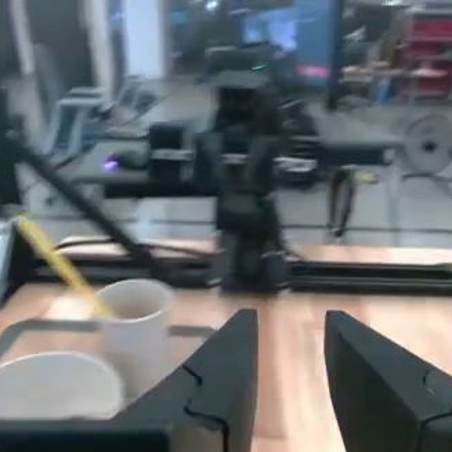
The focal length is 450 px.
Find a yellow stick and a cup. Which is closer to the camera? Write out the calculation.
Yellow stick: at (65, 267), depth ≈ 38.9 cm
Cup: at (140, 299), depth ≈ 51.5 cm
Comparison: 38.9 < 51.5
Closer: yellow stick
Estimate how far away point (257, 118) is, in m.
0.487
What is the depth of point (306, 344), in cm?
59.6
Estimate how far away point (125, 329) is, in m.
0.451
